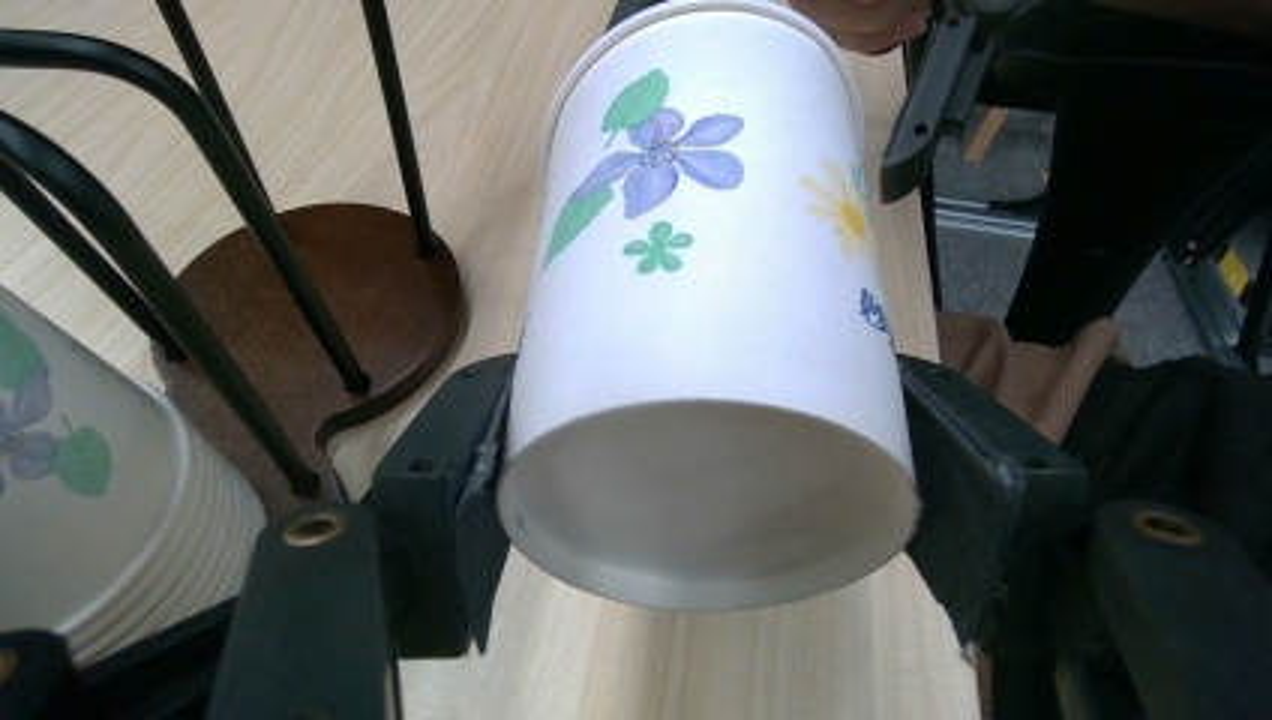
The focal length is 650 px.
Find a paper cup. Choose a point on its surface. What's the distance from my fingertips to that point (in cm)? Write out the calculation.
Where the fingertips would meet: at (691, 403), depth ≈ 11.4 cm
Paper cup: at (709, 481), depth ≈ 7.2 cm
Ahead = object depth - fingertip depth = 7.2 - 11.4 = -4.2 cm
Right of the fingertips ≈ -0.2 cm
Down from the fingertips ≈ 0.6 cm
Straight-line distance = √(ahead² + right² + down²) = √((-4.2)² + (-0.2)² + 0.6²) = 4.2 cm
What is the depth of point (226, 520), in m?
0.16
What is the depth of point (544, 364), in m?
0.07
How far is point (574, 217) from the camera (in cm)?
8.2
